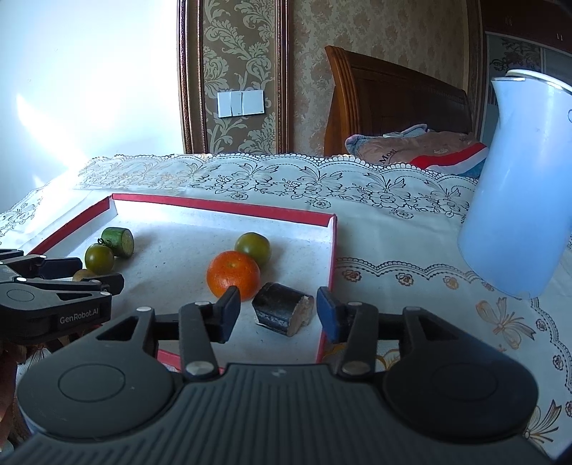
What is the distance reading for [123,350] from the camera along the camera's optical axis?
0.056 m

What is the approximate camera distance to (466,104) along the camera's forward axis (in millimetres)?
1746

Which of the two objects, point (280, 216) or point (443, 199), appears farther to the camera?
point (443, 199)

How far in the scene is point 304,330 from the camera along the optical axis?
188 millimetres

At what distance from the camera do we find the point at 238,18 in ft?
2.267

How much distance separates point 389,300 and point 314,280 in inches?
2.78

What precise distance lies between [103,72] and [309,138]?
87.8cm

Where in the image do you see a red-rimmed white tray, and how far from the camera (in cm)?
(222, 206), 30.0 cm

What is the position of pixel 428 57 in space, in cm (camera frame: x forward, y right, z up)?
(133.7, 102.4, 116.4)

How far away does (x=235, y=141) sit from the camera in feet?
2.968

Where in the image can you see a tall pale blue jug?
(518, 186)

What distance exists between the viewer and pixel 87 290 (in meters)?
0.138

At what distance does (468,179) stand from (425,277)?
36.9 cm

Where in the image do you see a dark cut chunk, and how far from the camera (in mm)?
[282, 313], 169 mm

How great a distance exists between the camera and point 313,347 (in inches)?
6.90

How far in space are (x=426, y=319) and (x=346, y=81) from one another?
3.708 feet

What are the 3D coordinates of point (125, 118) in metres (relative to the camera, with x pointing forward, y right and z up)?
(0.719, -0.502, 0.356)

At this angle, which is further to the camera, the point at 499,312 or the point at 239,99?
the point at 239,99

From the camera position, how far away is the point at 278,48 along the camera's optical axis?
2.680ft

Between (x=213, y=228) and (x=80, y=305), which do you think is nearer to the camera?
(x=80, y=305)
